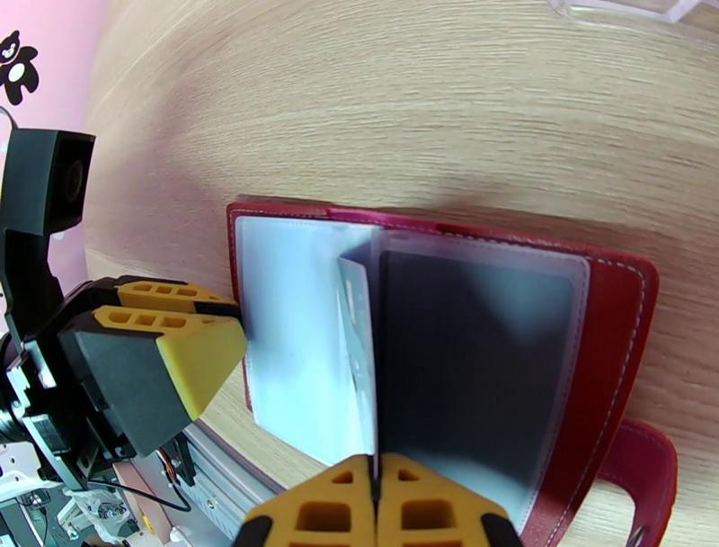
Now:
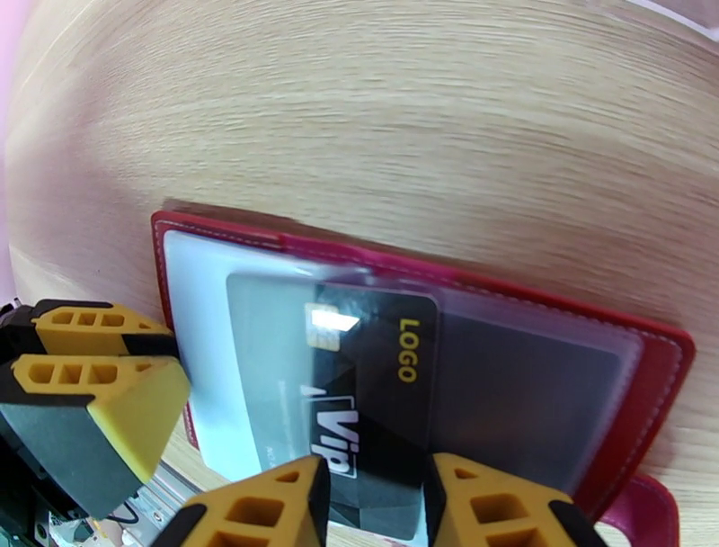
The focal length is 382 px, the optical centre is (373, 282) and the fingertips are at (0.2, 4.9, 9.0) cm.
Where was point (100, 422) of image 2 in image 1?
[164, 354]
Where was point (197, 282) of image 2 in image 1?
[260, 257]
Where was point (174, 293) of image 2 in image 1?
[242, 269]
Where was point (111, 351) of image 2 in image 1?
[183, 310]
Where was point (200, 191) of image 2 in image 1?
[281, 185]
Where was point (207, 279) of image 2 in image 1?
[268, 252]
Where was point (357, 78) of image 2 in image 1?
[399, 93]
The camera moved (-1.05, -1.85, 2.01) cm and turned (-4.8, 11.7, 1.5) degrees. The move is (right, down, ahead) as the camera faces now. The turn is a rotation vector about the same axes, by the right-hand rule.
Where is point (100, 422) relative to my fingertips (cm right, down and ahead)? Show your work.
Match in image 1: (164, 354)
Lens distortion: too large to triangulate
Depth by eye: about 7.7 cm
Right of the camera: about -7.6 cm
Down from the camera: about 3.9 cm
Offset = (right, down, depth) - fingertips = (-7.6, 3.9, 7.7) - (0.2, 4.9, 9.0) = (-7.8, -1.0, -1.3) cm
If I closed now, would that point be between the fingertips? no
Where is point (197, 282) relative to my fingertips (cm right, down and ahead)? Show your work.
Match in image 1: (260, 257)
Lens distortion: small
Corrected for the turn = (260, 257) rotated by (4.8, -11.7, -1.5) degrees = (166, 225)
Parallax in y = 225 - 282 = -57 px
Pixels from centre = 225 - 282 = -57 px
Depth = (focal length * move down - pixels from centre * move ahead) / parallax = (382 * (-1.85) - (-57) * 2.01) / (-57) = (-706.7 - (-114.57)) / (-57) = -592.13 / (-57) = 10.4 cm
Right of the camera: about -5.3 cm
Down from the camera: about 0.0 cm
Offset = (right, down, depth) - fingertips = (-5.3, 0.0, 10.4) - (0.2, 4.9, 9.0) = (-5.5, -4.9, 1.4) cm
If I closed now, would that point be between the fingertips? no
